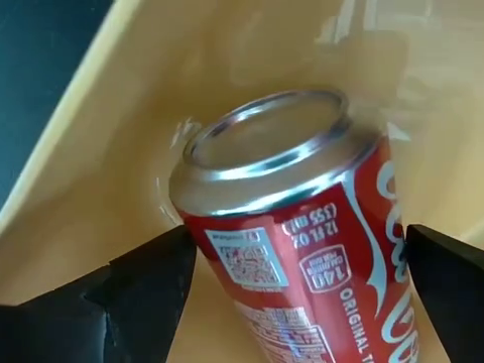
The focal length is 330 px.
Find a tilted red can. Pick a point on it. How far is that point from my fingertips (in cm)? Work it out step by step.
Where the fingertips would meet: at (299, 238), depth ≈ 10.9 cm
Tilted red can: at (293, 202), depth ≈ 7.6 cm
Forward = object depth − fingertip depth = 7.6 − 10.9 = -3.3 cm
Right of the fingertips ≈ -0.5 cm
Down from the fingertips ≈ -1.4 cm
Distance = √(forward² + right² + down²) = √((-3.3)² + (-0.5)² + (-1.4)²) = 3.6 cm
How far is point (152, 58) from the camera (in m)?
0.103
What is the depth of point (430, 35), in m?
0.110
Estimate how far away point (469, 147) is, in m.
0.134
